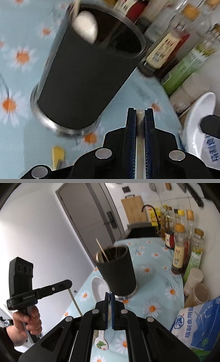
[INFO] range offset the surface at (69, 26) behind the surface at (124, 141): 10.5 cm
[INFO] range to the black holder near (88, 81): 22.4 cm
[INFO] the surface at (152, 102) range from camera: 44.4 cm
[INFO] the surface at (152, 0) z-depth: 52.5 cm
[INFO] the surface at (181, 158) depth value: 7.7 cm
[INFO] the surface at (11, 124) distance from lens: 26.6 cm
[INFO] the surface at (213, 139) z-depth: 35.4 cm
